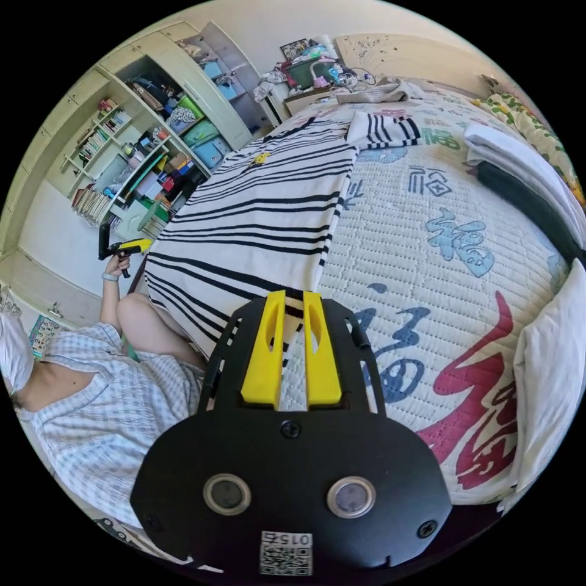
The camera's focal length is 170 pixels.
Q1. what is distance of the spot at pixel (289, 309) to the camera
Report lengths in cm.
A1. 17.1 centimetres

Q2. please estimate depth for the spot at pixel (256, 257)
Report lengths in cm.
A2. 21.8 centimetres

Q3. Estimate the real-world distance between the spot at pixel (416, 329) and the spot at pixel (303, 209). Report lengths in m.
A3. 0.203 metres

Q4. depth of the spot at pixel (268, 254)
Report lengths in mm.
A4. 214 millimetres

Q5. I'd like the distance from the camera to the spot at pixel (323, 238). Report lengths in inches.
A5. 7.6 inches

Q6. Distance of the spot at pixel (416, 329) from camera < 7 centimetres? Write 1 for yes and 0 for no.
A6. 0

